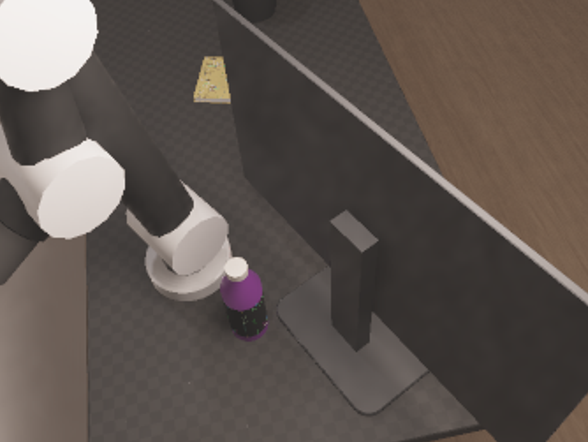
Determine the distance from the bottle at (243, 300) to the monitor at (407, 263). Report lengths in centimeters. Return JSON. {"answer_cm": 26.0}
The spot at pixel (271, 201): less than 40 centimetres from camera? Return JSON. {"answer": false}
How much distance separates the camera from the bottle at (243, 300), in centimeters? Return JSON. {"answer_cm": 86.3}
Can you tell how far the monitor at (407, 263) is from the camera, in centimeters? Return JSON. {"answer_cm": 69.7}
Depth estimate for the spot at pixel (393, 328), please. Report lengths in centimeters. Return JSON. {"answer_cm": 83.7}
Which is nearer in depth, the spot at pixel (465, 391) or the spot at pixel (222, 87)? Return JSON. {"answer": "spot at pixel (465, 391)"}
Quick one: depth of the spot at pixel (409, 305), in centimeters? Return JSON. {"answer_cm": 75.5}
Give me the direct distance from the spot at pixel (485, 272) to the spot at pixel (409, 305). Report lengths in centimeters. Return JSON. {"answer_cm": 18.8}
